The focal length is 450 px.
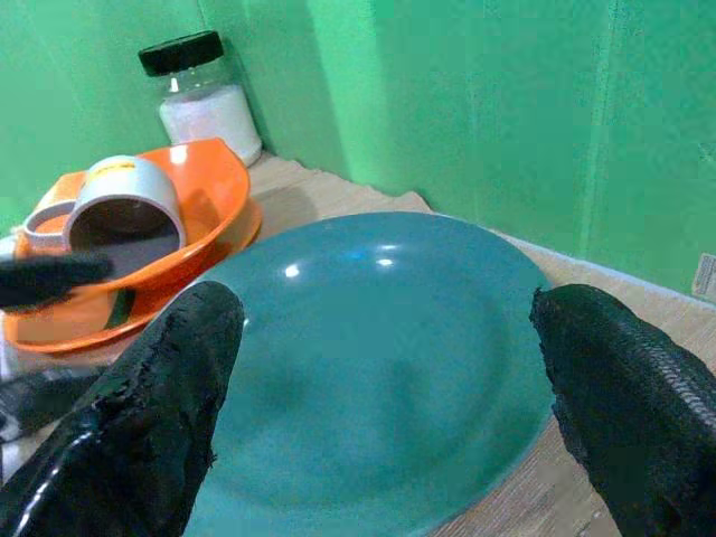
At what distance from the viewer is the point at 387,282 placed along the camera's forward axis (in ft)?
0.944

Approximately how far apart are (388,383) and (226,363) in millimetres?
148

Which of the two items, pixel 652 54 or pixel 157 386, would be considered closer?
pixel 157 386

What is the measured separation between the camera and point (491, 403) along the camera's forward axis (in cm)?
19.1

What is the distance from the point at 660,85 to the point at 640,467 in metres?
0.197

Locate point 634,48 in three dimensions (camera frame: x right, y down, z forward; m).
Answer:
(0.124, -0.097, 0.201)

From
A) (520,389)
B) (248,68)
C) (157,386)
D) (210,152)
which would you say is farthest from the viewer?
(248,68)

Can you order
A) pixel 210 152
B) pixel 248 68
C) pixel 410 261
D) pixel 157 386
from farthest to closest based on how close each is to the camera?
pixel 248 68, pixel 210 152, pixel 410 261, pixel 157 386

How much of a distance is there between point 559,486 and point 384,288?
0.145 m

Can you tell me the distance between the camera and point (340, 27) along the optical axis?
35.4 cm

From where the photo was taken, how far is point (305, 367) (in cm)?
24.9

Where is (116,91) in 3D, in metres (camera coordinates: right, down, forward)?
(-0.299, -0.216, 0.560)

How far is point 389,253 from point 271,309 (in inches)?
3.36

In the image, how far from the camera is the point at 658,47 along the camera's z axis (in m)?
0.194

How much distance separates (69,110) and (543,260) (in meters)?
0.566

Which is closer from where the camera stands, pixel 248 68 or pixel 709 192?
pixel 709 192

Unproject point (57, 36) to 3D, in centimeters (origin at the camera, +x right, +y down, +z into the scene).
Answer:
(-34.4, -26.2, 51.8)

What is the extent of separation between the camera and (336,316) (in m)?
0.276

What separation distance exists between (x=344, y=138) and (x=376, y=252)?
0.165m

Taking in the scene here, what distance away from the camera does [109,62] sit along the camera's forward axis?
546 mm

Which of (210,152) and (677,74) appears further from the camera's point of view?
(210,152)

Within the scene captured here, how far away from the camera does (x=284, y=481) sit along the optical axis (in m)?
0.194

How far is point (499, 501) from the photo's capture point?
6.94 inches
